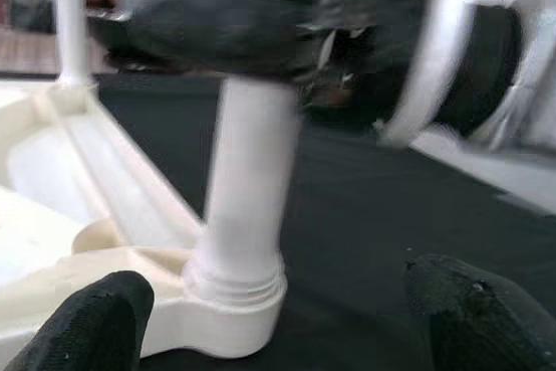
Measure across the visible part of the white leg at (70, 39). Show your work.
Physical size ≈ 3.7 cm
Edges: (57, 40), (87, 39)
Size in pixels = sqrt((87 - 57)^2 + (40 - 39)^2) = 30 px
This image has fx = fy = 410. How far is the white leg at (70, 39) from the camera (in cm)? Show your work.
Depth = focal length * physical size / size in pixels = 410 * 3.7 / 30 = 50.6 cm
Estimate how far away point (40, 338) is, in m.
0.069
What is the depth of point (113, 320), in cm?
7.7
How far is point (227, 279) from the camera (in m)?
0.211
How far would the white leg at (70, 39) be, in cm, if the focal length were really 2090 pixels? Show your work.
Depth = focal length * physical size / size in pixels = 2090 * 3.7 / 30 = 257.8 cm
